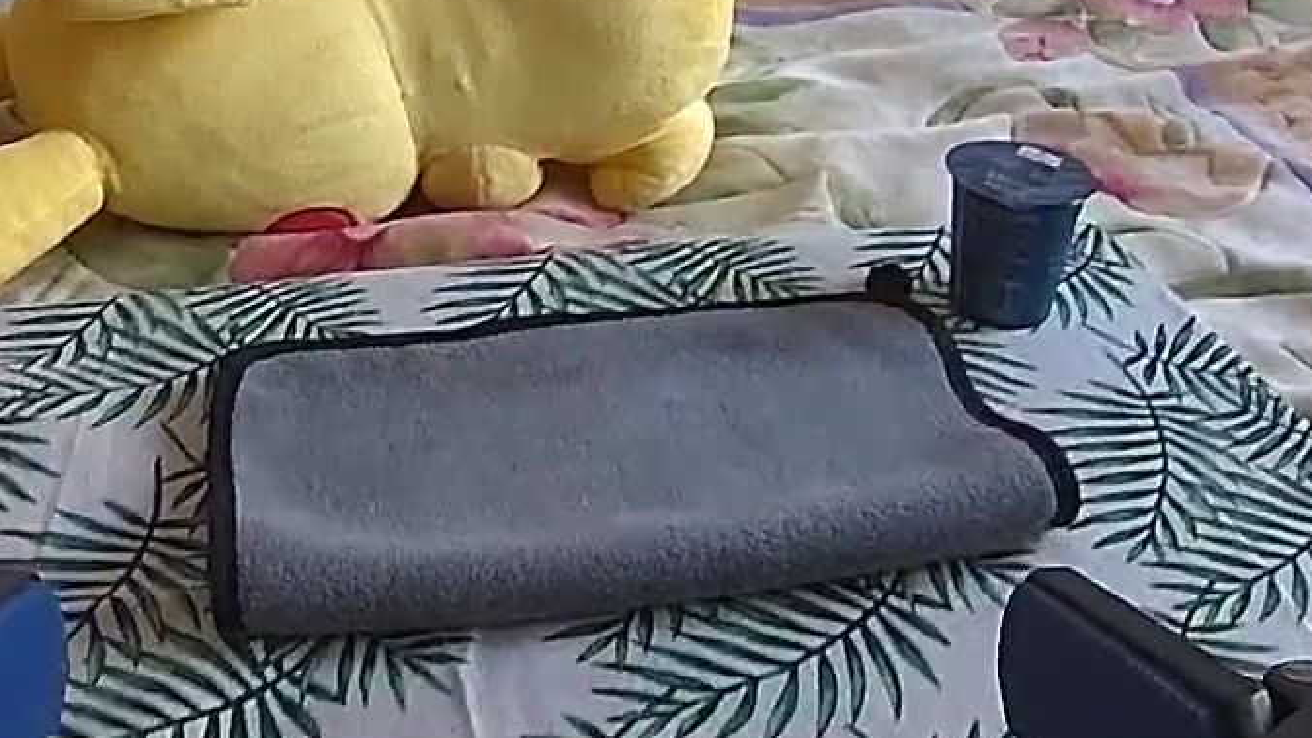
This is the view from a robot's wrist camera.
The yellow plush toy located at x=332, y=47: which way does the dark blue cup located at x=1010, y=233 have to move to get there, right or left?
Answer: Left
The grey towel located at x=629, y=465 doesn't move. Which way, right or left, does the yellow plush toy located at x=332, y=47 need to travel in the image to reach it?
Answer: Right
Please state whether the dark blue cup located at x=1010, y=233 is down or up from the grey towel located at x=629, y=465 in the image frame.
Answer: Up
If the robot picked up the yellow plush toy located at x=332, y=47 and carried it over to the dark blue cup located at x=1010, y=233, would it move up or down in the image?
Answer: Down
